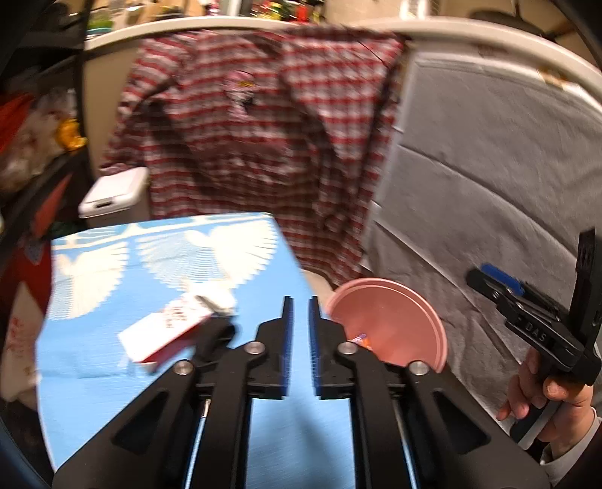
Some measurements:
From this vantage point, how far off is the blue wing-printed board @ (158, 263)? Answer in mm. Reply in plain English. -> The depth of the blue wing-printed board @ (158, 263) is 344 mm.
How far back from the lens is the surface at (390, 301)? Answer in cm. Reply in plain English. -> The estimated depth of the surface at (390, 301) from the camera is 47.3 cm.
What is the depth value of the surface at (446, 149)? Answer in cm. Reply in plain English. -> From where the picture was taken, the surface at (446, 149) is about 33.8 cm away.
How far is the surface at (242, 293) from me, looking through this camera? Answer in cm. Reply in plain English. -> In camera coordinates, the surface at (242, 293) has a depth of 33.8 cm.
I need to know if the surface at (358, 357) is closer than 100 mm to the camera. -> Yes
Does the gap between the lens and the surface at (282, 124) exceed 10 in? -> Yes
